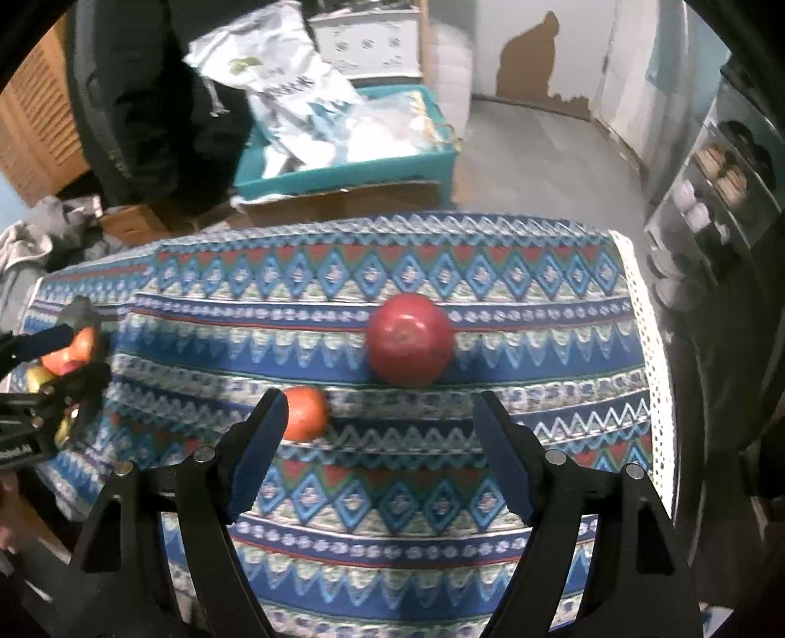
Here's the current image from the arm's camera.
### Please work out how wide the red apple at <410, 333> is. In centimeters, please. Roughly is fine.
Approx. 6 centimeters

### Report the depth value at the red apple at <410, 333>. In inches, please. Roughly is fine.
Approx. 8 inches

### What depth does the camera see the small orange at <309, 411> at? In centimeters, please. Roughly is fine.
Approx. 21 centimeters

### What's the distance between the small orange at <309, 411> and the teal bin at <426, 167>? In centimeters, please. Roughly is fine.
Approx. 38 centimeters

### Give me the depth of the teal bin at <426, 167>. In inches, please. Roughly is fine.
Approx. 16 inches

